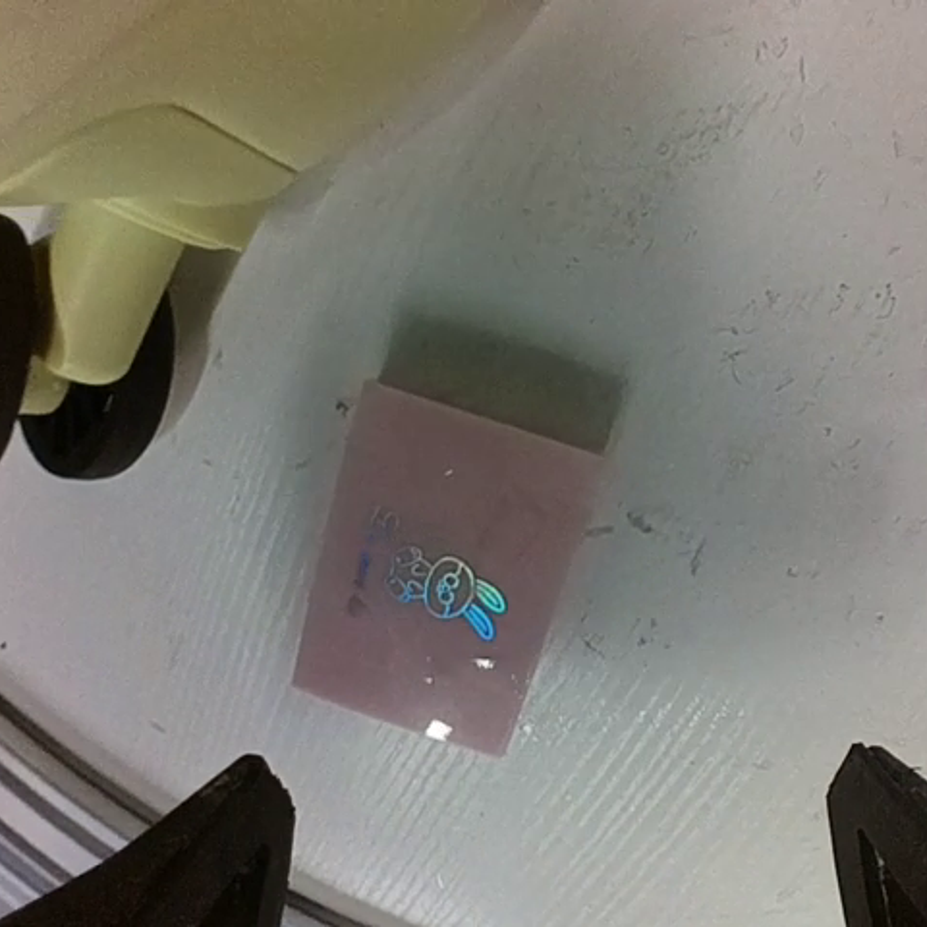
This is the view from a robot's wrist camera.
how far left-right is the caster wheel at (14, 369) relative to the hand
Approximately 3.8 inches to the left.
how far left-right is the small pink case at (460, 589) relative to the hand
Approximately 0.8 inches to the left.
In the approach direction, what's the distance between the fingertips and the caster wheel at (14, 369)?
Looks like 1.0 inches.
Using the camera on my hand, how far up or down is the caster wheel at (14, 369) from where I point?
Move 2.5 inches up.
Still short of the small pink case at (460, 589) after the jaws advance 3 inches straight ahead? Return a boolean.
false
